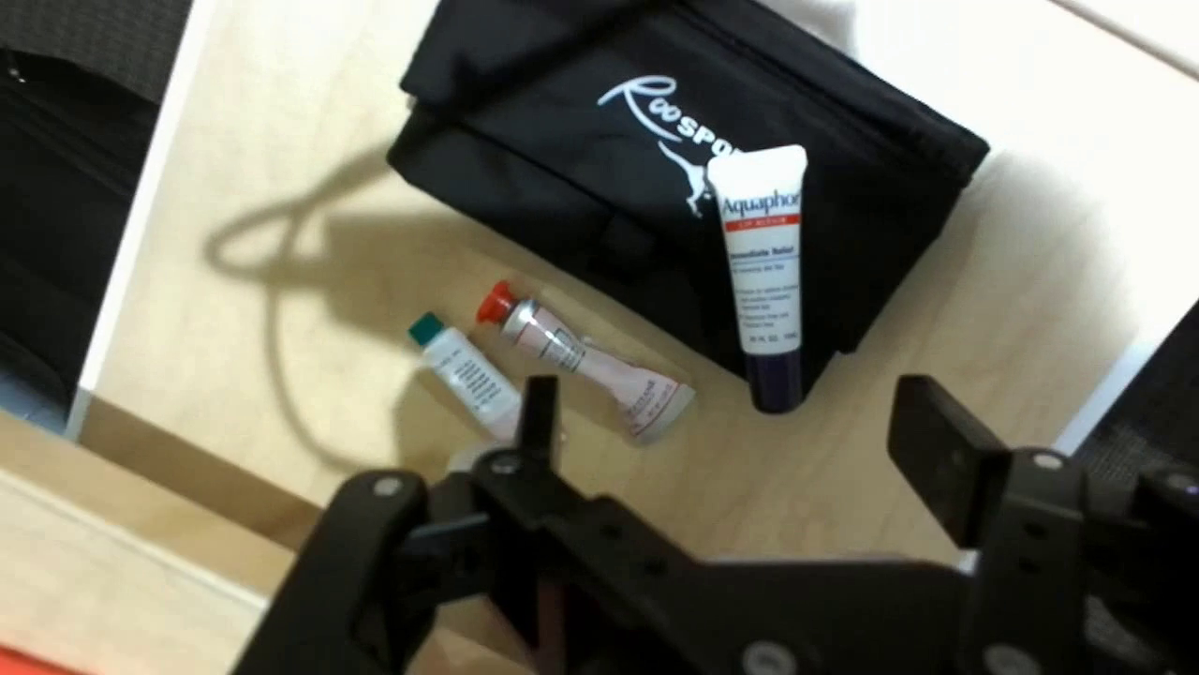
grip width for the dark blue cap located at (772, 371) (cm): 1.6
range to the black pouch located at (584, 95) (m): 0.221
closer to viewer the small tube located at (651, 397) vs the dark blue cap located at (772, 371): dark blue cap
